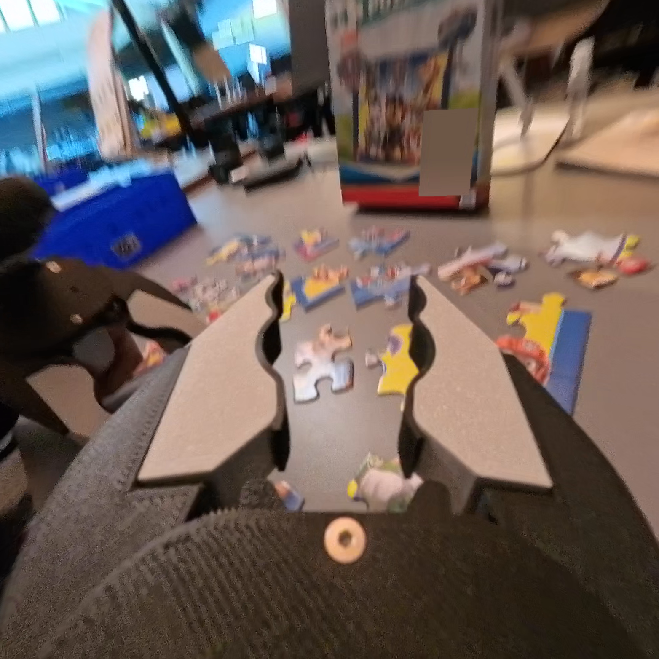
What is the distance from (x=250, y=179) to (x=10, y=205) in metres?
0.573

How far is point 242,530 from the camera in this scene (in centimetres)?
5.4

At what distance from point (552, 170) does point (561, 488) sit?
408 mm

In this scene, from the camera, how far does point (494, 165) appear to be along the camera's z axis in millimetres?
394

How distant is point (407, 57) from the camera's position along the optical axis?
0.309m

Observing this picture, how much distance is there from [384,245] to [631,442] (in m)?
0.258

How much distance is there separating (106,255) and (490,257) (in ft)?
1.903

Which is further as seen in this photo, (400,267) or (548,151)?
(548,151)

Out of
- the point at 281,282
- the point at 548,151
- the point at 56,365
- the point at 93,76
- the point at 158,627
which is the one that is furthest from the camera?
the point at 93,76

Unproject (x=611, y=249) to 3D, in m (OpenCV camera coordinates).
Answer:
(0.210, -0.061, 0.236)

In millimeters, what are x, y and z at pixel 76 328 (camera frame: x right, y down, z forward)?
(-159, -3, 225)

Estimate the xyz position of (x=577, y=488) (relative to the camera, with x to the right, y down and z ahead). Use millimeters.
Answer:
(45, 28, 60)

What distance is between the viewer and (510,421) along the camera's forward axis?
7.2cm

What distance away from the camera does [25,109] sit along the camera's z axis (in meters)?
4.233

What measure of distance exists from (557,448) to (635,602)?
2.4 centimetres

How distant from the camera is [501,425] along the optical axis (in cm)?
7.1

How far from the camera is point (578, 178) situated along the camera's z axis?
1.050 ft

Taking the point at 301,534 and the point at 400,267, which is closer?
the point at 301,534

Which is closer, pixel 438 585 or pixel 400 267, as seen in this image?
pixel 438 585

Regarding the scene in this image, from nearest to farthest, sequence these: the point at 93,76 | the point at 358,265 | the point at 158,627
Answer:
1. the point at 158,627
2. the point at 358,265
3. the point at 93,76

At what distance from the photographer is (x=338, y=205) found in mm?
475

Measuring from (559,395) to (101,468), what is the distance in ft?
0.657

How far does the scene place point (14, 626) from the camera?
5.0cm
